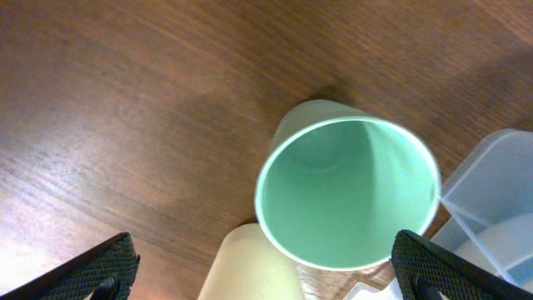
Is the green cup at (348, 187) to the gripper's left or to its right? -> right
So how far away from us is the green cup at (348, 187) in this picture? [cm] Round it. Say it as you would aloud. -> seventeen centimetres
